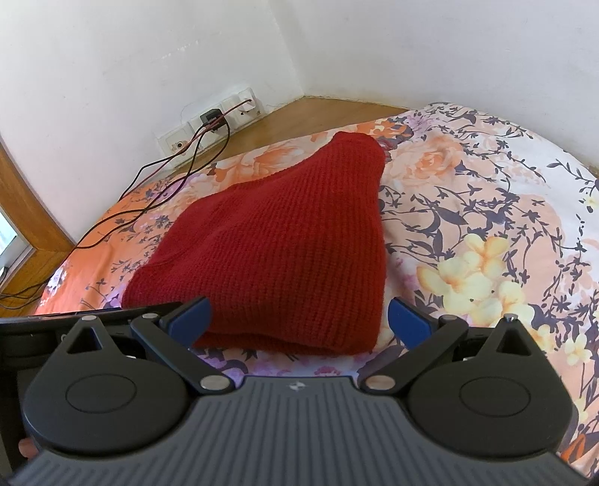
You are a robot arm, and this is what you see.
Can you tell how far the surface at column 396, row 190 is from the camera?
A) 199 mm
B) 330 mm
B
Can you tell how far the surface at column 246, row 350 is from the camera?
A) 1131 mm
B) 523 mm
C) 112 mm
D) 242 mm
D
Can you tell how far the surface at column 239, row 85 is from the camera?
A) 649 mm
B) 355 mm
A
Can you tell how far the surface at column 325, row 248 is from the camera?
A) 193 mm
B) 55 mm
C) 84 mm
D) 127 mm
A
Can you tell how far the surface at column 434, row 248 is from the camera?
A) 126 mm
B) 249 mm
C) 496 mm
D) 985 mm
B
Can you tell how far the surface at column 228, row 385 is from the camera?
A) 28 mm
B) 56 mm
B
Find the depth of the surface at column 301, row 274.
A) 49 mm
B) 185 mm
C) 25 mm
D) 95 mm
B
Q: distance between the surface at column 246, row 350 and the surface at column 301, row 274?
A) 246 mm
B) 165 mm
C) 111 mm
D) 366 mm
C
